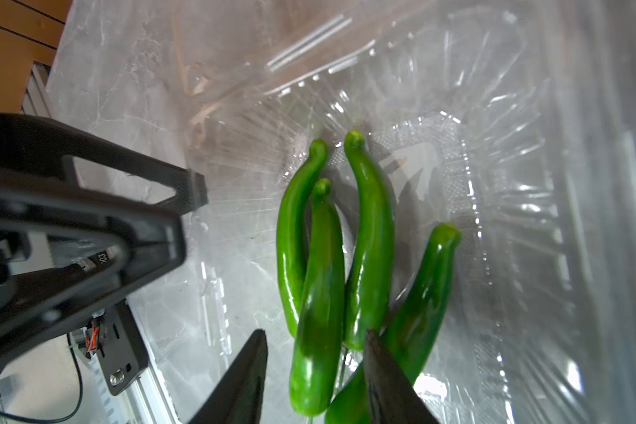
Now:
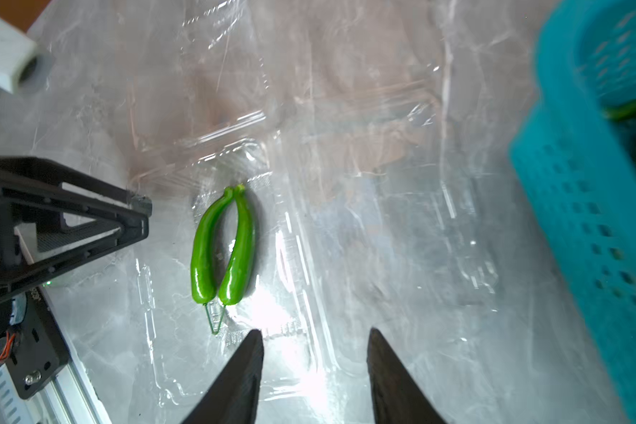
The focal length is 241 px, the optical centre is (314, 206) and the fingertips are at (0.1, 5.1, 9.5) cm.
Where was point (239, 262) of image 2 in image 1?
[371, 276]
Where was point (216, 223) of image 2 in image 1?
[307, 205]
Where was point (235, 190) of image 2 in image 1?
[341, 143]
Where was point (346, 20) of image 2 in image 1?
out of view
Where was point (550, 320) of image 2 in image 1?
out of view
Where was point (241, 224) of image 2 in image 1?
[368, 203]
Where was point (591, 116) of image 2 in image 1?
out of view
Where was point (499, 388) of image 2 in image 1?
out of view
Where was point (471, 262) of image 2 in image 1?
out of view
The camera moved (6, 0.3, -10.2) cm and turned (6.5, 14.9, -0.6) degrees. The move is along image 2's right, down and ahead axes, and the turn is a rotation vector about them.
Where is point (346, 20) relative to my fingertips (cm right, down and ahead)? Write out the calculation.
Same point in image 1: out of view, so can't triangulate
Depth by eye ≈ 22.8 cm
Right of the camera ≈ 3.1 cm
Down from the camera ≈ -16.4 cm
Offset = (right, down, depth) - fingertips = (3.1, -16.4, 22.8) - (0.1, 5.1, 9.5) = (3.0, -21.5, 13.3) cm
Would the fingertips close on that exact spot? no
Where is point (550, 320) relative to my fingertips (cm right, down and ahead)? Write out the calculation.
Same point in image 1: out of view, so can't triangulate
Depth by eye ≈ 17.7 cm
Right of the camera ≈ 17.4 cm
Down from the camera ≈ 7.9 cm
Offset = (right, down, depth) - fingertips = (17.4, 7.9, 17.7) - (0.1, 5.1, 9.5) = (17.3, 2.8, 8.2) cm
Would the fingertips close on that exact spot? no
